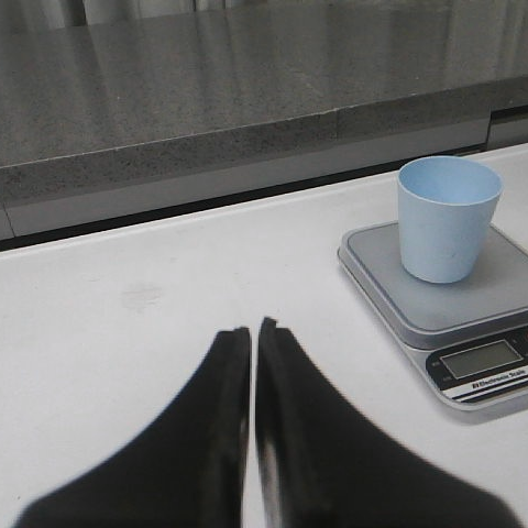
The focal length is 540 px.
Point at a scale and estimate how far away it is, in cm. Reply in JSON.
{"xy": [495, 336], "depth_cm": 41.0}
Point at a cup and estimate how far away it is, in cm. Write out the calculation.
Location: (449, 193)
Edge pixels: (449, 156), (449, 282)
Span in pixels = 282 - 156 = 126 px
Real span ≈ 10.1 cm
Distance from the camera = focal length × real span / span in pixels = 540 × 10.1 / 126 = 43.3 cm
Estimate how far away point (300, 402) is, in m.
0.083
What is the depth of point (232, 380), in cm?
9.5
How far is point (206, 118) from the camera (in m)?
0.610
